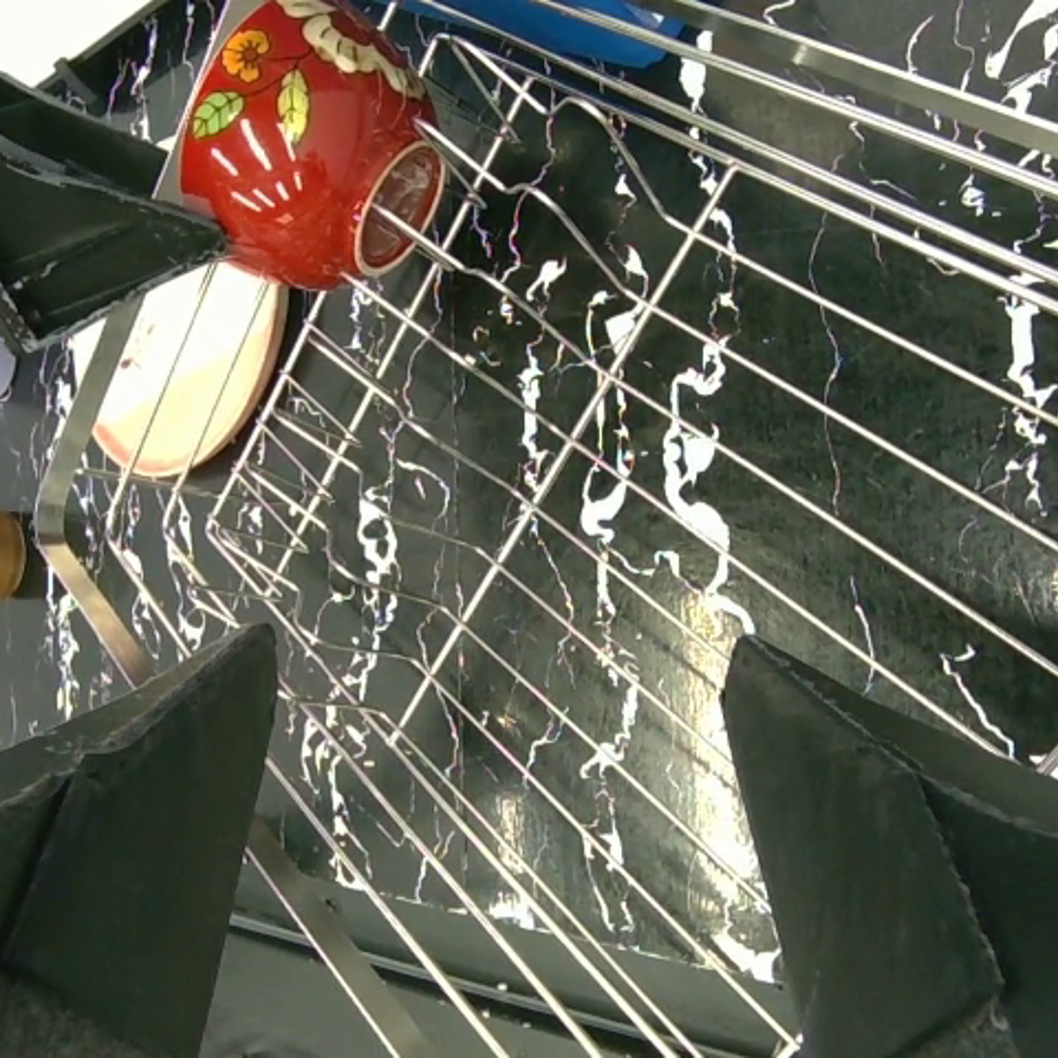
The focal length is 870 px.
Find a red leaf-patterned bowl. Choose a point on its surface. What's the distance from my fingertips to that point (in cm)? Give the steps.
Where the fingertips would meet: at (492, 651), depth ≈ 14.9 cm
Red leaf-patterned bowl: at (300, 137), depth ≈ 30.3 cm
Forward = object depth - fingertip depth = 30.3 - 14.9 = 15.4 cm
Right of the fingertips ≈ -6.9 cm
Down from the fingertips ≈ -16.1 cm
Distance = √(forward² + right² + down²) = √(15.4² + (-6.9)² + (-16.1)²) = 23.3 cm
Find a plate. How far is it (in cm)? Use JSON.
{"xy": [201, 353], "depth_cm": 51.4}
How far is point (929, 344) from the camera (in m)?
0.293
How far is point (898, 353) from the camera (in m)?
0.298
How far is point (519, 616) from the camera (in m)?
0.385
